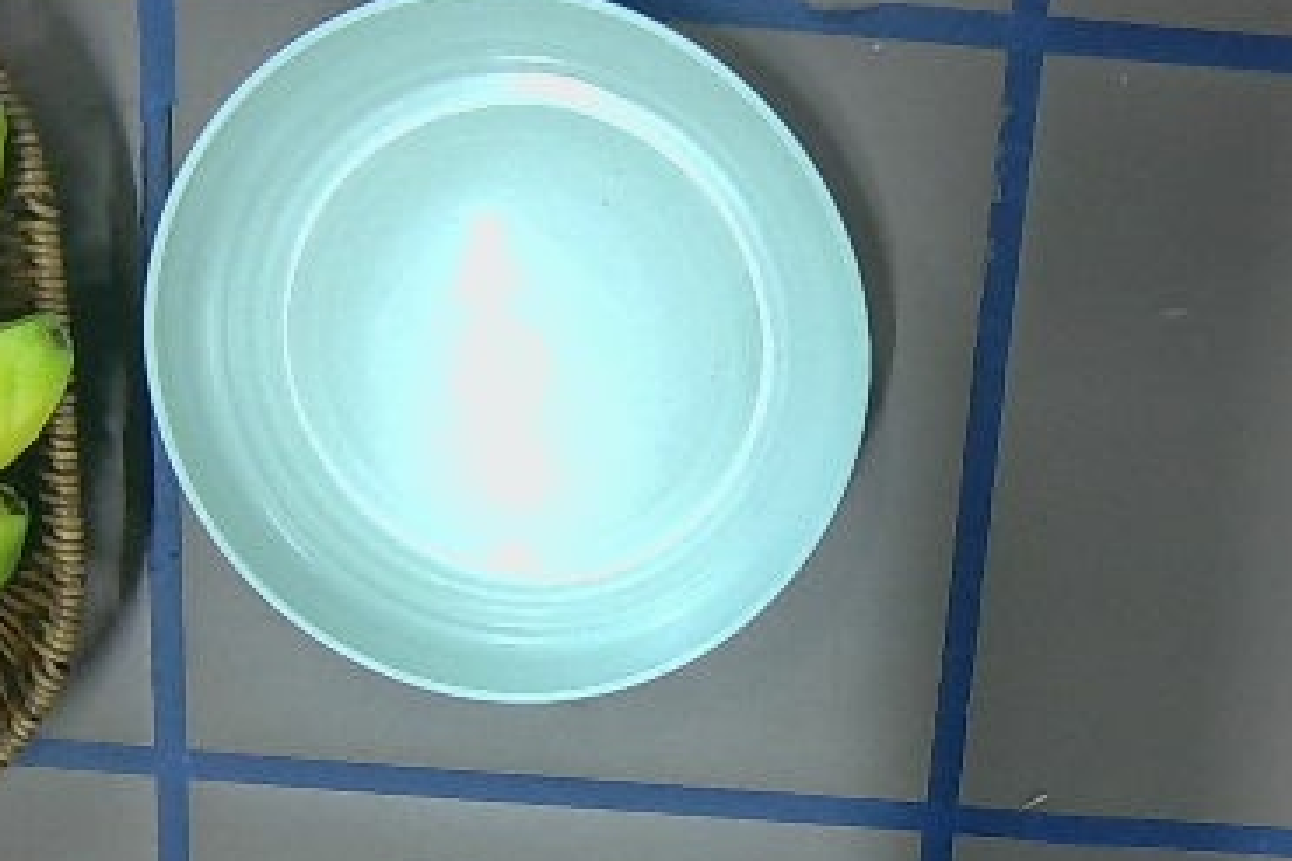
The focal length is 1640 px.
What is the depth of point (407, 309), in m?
0.461
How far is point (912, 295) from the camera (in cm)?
46.8
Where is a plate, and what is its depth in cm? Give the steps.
Location: (509, 320)
Edge pixels: (145, 341), (866, 341)
Size in the image = 866 - 145 = 721 px
Actual size: about 19.6 cm
Distance = focal length * actual size / size in the image = 1640 * 19.6 / 721 = 44.6 cm
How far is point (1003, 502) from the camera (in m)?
0.485
